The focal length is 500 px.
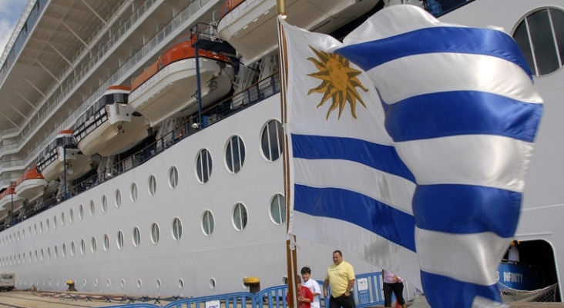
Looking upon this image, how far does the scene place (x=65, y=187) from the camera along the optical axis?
23172mm

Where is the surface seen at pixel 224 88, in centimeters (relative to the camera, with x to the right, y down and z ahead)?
(-167, -192, 1458)

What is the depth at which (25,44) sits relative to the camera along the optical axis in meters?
25.8

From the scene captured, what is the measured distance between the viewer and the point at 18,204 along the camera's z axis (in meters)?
33.7

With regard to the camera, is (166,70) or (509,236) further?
(166,70)

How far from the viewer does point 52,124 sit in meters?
30.3

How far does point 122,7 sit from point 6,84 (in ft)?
45.5

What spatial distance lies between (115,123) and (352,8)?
11158 mm

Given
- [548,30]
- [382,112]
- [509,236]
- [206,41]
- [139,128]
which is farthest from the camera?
[139,128]

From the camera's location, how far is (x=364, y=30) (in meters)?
3.39

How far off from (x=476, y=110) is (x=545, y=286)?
4864mm

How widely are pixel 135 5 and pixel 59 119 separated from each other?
1211 cm

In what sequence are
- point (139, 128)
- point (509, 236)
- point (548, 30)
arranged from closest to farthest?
point (509, 236)
point (548, 30)
point (139, 128)

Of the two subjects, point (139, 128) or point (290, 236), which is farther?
point (139, 128)

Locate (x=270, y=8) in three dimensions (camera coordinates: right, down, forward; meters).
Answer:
(-0.24, -2.97, 10.24)

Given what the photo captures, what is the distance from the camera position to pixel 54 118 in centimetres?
2905

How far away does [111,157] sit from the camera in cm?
2222

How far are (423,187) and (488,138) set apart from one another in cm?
44

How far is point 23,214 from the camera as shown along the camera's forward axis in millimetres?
32500

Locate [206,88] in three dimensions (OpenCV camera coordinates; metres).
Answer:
(-2.12, -1.86, 14.11)

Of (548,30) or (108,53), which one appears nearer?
(548,30)

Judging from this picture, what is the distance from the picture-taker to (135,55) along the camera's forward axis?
19297 mm

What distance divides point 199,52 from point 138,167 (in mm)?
4293
